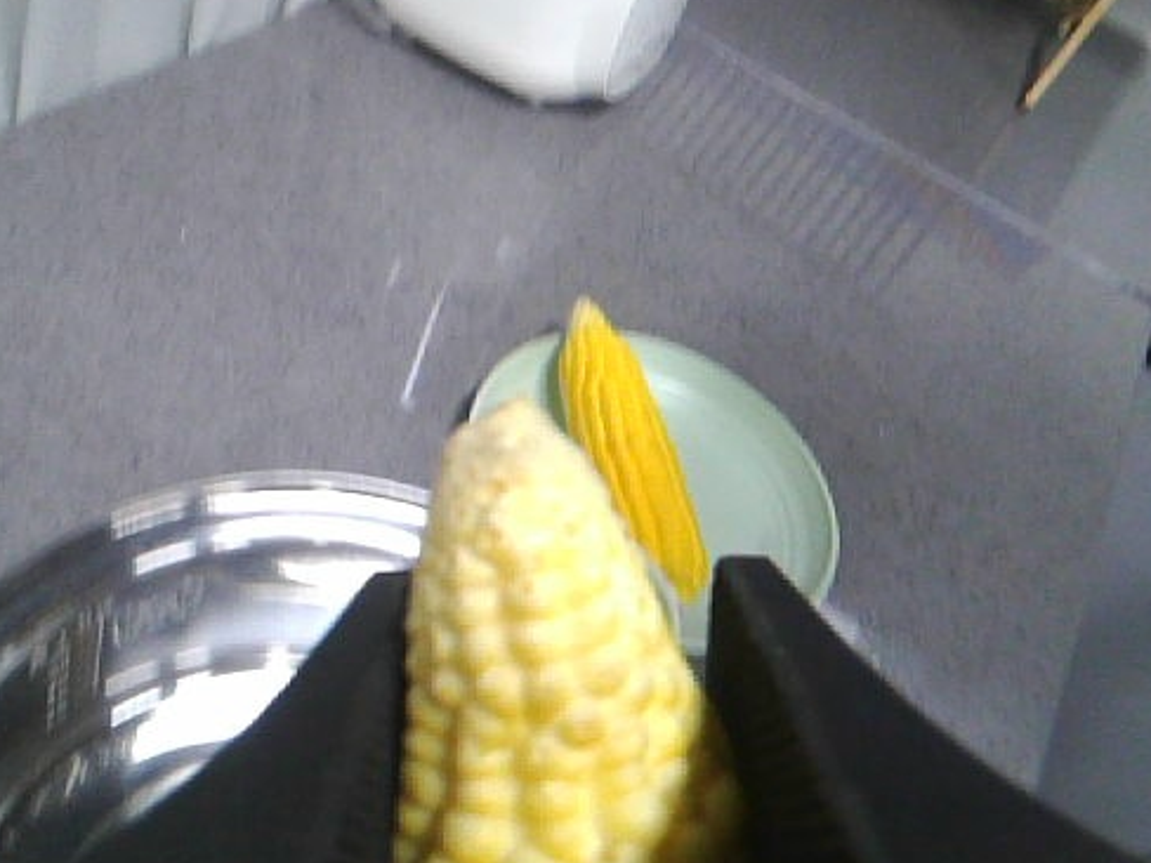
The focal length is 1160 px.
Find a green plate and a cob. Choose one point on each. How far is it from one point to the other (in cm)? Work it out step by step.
Green plate: at (758, 482), depth ~ 61.4 cm
Cob: at (569, 800), depth ~ 8.0 cm
Difference across the image ~ 11.0 cm
Depth difference = 61.4 - 8.0 = 53.4 cm
Total distance = sqrt(difference across the image**2 + depth difference**2) = sqrt(11.0**2 + 53.4**2) = 54.5 cm
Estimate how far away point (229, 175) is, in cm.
66.3
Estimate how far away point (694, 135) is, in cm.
87.1
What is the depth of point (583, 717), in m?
0.09
